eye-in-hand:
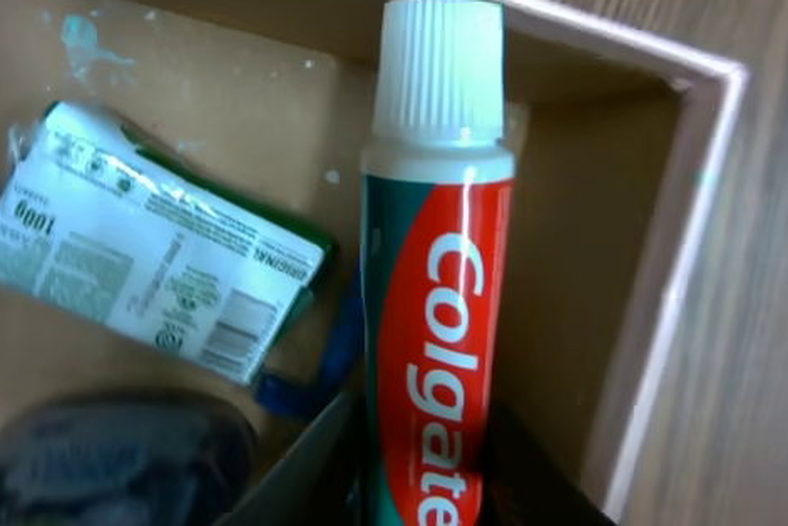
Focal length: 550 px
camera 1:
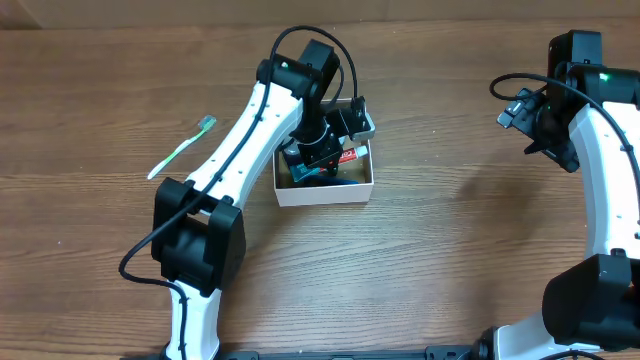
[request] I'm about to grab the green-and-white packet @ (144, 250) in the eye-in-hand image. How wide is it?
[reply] ~5.2 centimeters
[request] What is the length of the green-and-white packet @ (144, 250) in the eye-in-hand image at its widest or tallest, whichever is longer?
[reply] ~8.7 centimeters
